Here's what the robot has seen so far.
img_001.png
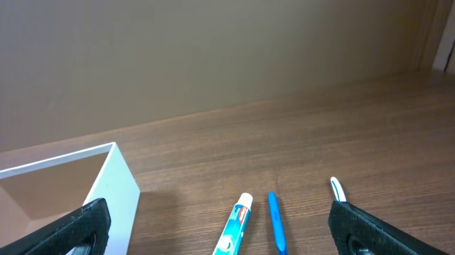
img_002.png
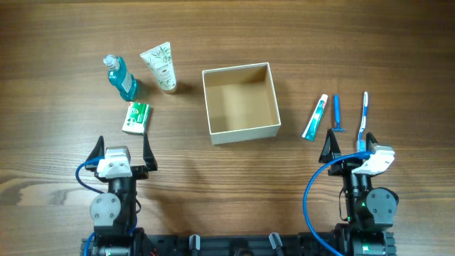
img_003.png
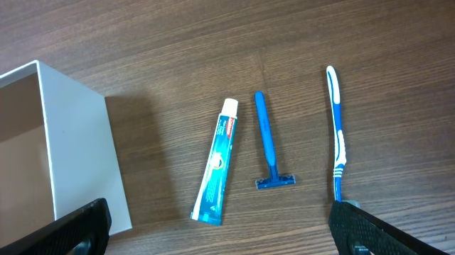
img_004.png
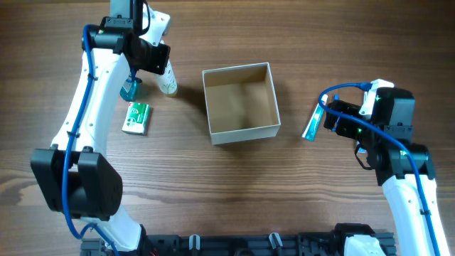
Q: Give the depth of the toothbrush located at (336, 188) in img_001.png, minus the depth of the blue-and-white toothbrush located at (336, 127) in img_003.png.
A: 5 centimeters
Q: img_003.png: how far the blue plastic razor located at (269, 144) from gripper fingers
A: 17 centimeters
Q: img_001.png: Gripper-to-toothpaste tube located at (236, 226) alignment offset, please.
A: Right by 1 centimeter, then down by 15 centimeters
